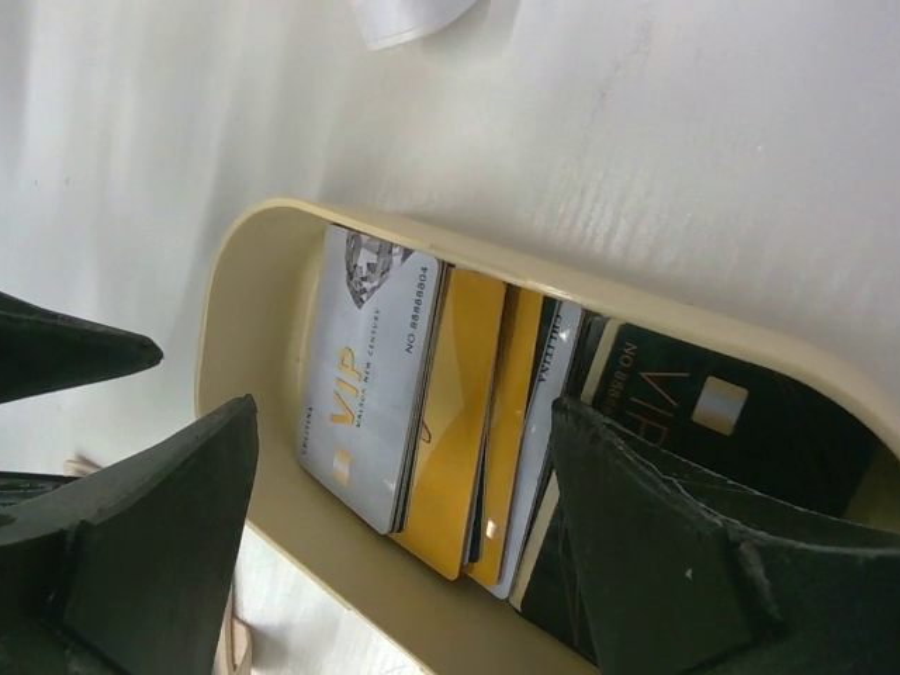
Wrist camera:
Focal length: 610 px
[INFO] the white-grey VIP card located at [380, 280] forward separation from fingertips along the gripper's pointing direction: 2 inches
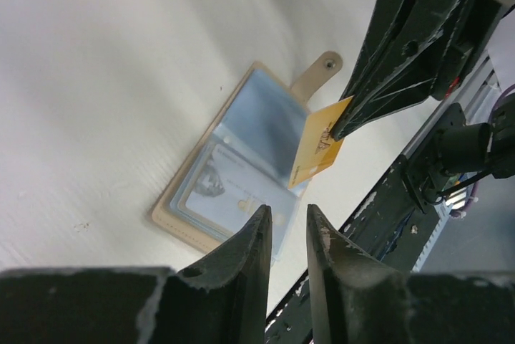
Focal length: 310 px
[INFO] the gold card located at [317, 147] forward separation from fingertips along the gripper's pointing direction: 3 inches
